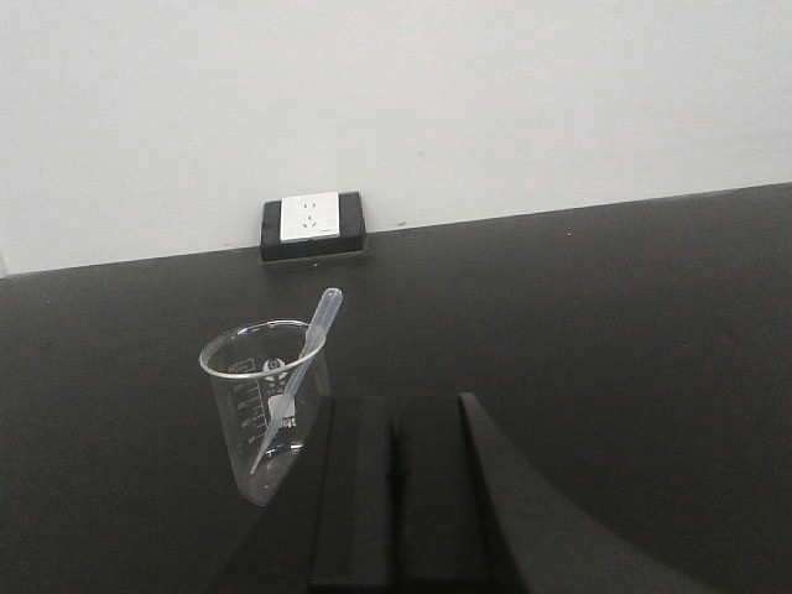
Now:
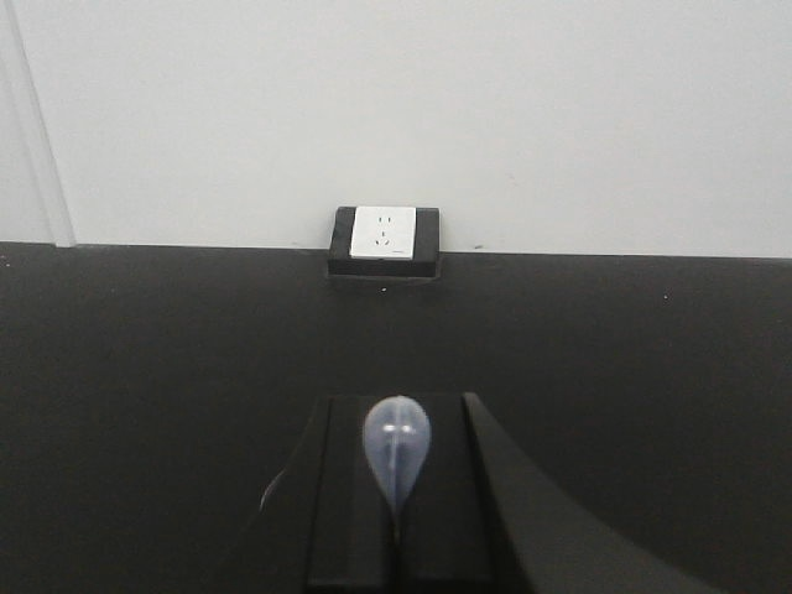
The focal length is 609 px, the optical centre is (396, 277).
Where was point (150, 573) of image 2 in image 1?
[107, 482]
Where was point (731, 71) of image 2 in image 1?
[592, 33]
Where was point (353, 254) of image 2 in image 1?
[283, 239]
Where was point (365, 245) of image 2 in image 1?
[294, 229]
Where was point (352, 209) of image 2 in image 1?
[278, 202]
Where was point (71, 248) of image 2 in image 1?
[3, 279]
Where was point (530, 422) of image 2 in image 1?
[455, 329]
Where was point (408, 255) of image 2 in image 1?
[336, 232]
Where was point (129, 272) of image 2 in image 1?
[64, 288]
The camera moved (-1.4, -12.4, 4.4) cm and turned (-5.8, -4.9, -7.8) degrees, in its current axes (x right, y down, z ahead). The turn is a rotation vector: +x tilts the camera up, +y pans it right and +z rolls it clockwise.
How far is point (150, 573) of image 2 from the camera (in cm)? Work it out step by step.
In image 1: (107, 482)
Lens distortion: small
With the camera's turn undone = (107, 482) rotated by (5.8, 4.9, 7.8) degrees = (155, 375)
Disparity in y = 375 - 573 = -198 px
Pixels from centre = 375 - 277 = 98 px
Depth = (focal length * move down - pixels from centre * move ahead) / disparity = (609 * (-12.4) - 98 * 4.4) / (-198) = (-7551.6 - 431.2) / (-198) = -7982.8 / (-198) = 40.3 cm
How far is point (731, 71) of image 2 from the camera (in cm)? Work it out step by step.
In image 1: (592, 33)
Lens distortion: small
With the camera's turn undone = (592, 33) rotated by (5.8, 4.9, 7.8) degrees = (701, -16)
Disparity in y = -16 - 71 = -87 px
Pixels from centre = -16 - 277 = -293 px
Depth = (focal length * move down - pixels from centre * move ahead) / disparity = (609 * (-12.4) - (-293) * 4.4) / (-87) = (-7551.6 - (-1289.2)) / (-87) = -6262.4 / (-87) = 72.0 cm
